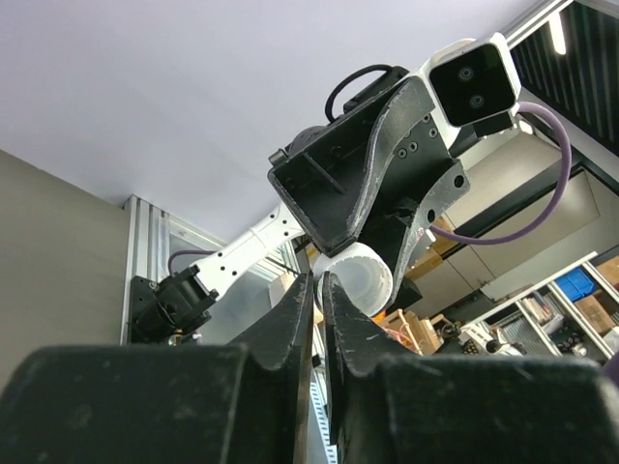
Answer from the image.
The point at (412, 388) and the point at (478, 203): which is further from the camera? Tell me briefly. -> The point at (478, 203) is further.
Can you see whether the point at (583, 64) or the point at (494, 226) is farther from the camera? Tell me briefly. -> The more distant is the point at (494, 226).
Is the point at (37, 188) at less than 0.27 meters from the camera? Reply YES or NO. -> NO
Please report the distance between the lens and the point at (105, 133). In m, please. Tell me briefly. -> 0.673 meters.
I want to know how far the point at (90, 444) is from the camera. In m, please. Tell me briefly. -> That's 0.029 meters.
What's the distance between the point at (494, 226) and the point at (412, 388) in m? Tell me briefly. -> I get 4.357 meters.
